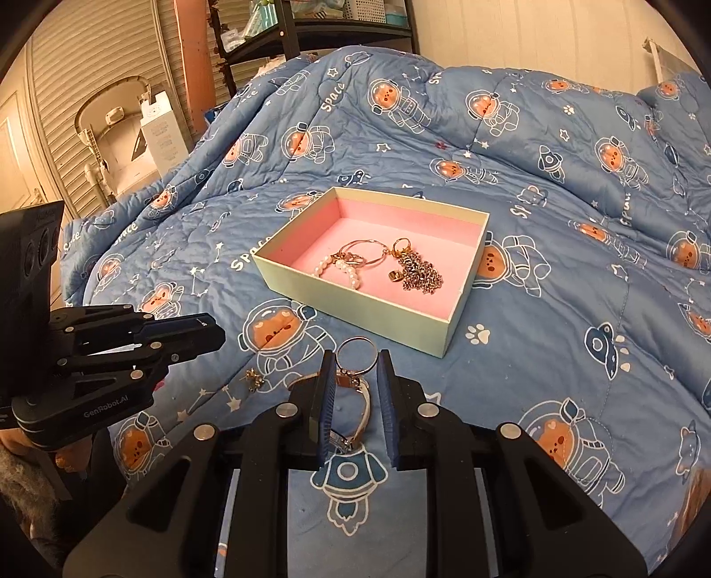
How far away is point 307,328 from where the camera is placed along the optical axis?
9.82 inches

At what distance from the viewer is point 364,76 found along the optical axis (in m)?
0.420

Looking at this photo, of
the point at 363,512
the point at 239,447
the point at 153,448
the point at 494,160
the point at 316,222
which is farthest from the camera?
the point at 494,160

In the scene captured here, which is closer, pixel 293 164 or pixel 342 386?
pixel 342 386

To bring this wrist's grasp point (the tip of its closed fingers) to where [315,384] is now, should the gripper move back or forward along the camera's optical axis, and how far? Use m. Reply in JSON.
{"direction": "back", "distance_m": 0.033}

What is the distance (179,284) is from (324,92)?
0.436 m

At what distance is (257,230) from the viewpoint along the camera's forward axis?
0.380m

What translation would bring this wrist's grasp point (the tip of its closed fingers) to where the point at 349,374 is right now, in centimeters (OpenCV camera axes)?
(-0.5, 2.8, 6.8)

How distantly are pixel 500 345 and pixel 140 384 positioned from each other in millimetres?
244

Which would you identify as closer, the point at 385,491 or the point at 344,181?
the point at 385,491

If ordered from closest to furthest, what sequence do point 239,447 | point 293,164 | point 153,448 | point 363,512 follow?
point 239,447 → point 363,512 → point 153,448 → point 293,164

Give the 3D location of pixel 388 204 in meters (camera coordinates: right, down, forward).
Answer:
(0.040, -0.099, 0.315)

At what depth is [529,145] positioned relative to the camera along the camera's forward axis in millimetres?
345

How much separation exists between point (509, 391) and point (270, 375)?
19.3 cm

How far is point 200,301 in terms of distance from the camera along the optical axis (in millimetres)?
291

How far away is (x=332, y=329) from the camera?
0.244 meters

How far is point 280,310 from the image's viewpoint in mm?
271

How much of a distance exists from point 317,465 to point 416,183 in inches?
16.96

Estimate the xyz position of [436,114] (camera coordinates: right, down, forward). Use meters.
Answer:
(0.148, -0.314, 0.411)

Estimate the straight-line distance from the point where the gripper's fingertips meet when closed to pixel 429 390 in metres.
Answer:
0.088

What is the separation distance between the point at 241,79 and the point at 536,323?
2.073 meters

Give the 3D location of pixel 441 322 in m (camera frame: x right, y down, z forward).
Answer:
(0.058, 0.024, 0.175)

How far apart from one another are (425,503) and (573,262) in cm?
26.5

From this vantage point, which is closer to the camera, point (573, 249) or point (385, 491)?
point (385, 491)

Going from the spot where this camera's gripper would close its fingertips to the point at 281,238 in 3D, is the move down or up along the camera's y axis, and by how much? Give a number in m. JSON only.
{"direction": "up", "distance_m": 0.090}

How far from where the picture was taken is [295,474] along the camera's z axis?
5.97 inches

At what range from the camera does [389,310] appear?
0.197 metres
